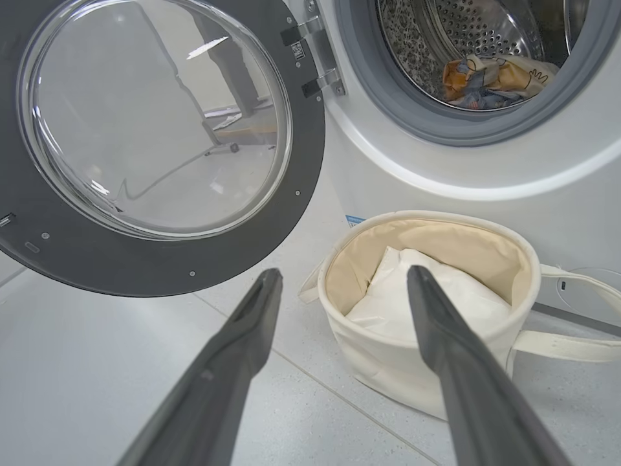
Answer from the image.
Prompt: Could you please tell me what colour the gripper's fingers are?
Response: The gripper's fingers are grey.

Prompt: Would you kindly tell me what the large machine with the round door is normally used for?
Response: It is normally used for washing clothes and other laundry.

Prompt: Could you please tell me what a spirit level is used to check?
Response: A spirit level is used to check whether a surface is perfectly horizontal or vertical.

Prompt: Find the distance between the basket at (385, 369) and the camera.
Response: ~18.0 inches

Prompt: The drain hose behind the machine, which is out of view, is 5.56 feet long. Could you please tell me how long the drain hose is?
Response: The drain hose is 5.56 feet long.

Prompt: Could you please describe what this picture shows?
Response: A two-fingered gripper is held over a cream fabric basket with white cloth inside, next to an open front-loading washing machine that has some colourful fabric in its drum.

